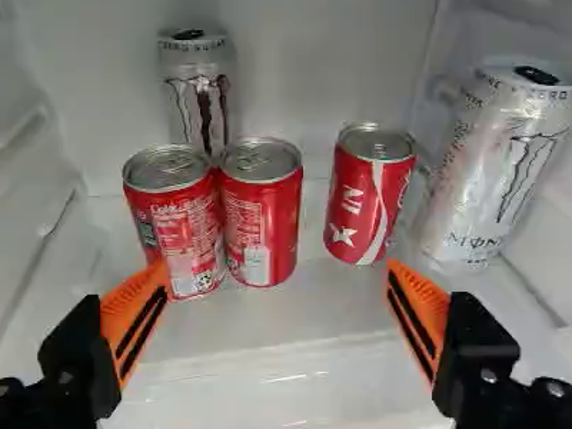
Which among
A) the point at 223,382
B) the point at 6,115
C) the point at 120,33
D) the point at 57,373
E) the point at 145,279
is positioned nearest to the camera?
the point at 57,373

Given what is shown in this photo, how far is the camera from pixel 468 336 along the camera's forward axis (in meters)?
0.12

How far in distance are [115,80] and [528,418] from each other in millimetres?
356

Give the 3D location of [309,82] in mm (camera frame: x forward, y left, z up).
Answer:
(335, -23, 131)

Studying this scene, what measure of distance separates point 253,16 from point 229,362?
0.36 metres

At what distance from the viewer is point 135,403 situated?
1.198 feet

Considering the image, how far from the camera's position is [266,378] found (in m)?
0.39

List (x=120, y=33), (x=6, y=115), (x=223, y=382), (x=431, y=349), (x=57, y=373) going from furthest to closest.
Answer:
(x=223, y=382) → (x=120, y=33) → (x=6, y=115) → (x=431, y=349) → (x=57, y=373)

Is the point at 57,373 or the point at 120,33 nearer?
the point at 57,373

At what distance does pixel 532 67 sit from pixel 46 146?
0.38 m

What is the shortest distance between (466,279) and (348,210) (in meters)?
0.13

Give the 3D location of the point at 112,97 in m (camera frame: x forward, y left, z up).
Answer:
(0.312, 0.164, 0.110)

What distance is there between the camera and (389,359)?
41.0 cm

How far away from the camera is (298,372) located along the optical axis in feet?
1.29

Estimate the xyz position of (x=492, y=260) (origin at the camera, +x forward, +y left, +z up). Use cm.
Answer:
(26.8, -15.9, -3.6)

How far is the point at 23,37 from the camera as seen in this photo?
26.8cm

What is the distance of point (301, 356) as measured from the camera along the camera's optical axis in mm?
402

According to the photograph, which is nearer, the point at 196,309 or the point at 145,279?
the point at 145,279

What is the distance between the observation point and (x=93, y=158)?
34.3cm

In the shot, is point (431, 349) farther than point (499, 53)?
No

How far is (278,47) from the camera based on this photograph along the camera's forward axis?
31.1 centimetres

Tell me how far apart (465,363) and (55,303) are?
31.9 centimetres

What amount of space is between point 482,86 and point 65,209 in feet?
1.17
